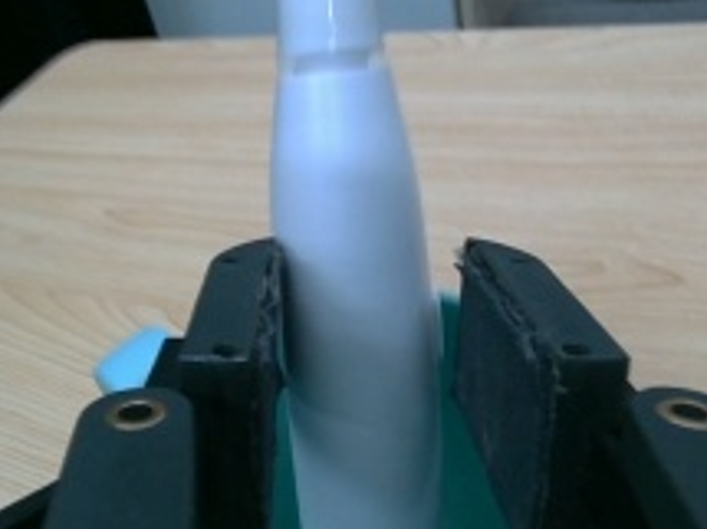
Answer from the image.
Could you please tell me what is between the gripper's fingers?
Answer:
A smooth white object that narrows towards the top is between the gripper's fingers.
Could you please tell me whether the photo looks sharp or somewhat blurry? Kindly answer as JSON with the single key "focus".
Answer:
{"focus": "somewhat blurry"}
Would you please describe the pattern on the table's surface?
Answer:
The table has a light wood-grain pattern.
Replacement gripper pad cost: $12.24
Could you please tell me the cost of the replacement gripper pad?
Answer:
The replacement gripper pad costs $12.24.
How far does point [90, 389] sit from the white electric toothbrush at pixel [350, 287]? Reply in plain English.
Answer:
roughly 200mm
